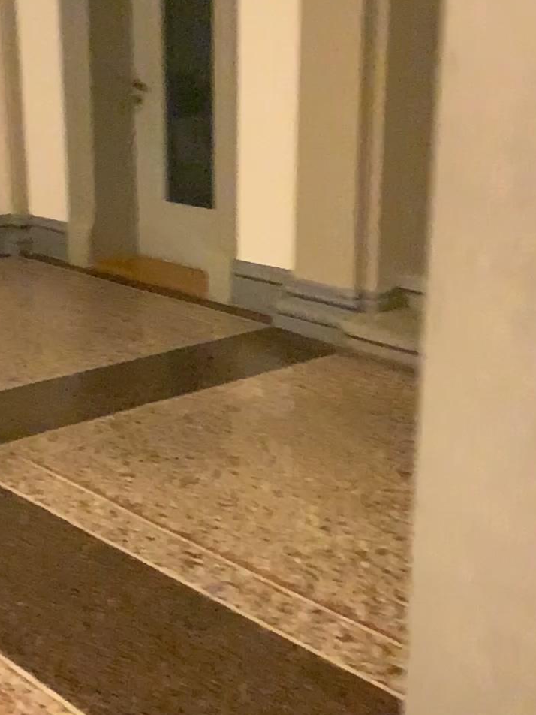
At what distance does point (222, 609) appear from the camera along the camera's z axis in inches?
113

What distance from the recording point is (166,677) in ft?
8.46

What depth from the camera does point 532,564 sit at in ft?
5.53

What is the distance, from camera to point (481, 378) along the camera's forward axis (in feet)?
5.38

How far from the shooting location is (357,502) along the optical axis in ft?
11.4

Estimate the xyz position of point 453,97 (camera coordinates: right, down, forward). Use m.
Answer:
(0.24, -0.34, 1.59)

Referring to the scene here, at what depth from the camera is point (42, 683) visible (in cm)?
255

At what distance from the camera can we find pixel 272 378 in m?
4.60

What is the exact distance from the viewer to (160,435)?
13.2 ft

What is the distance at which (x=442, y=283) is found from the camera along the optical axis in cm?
167
